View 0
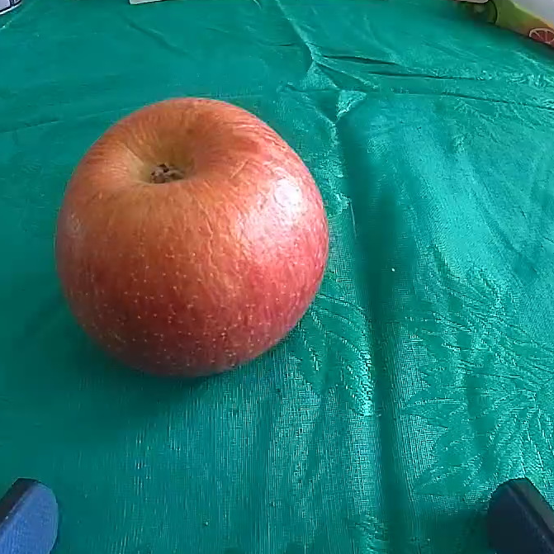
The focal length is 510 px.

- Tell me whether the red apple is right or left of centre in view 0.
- Left
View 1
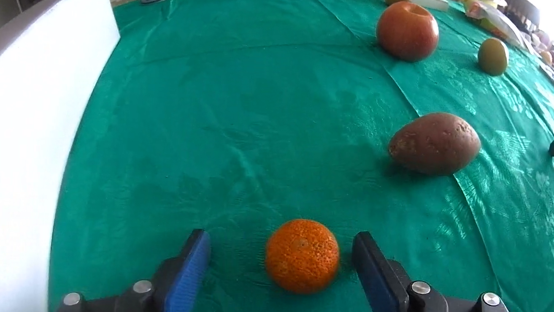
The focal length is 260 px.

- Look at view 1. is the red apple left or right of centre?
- Right
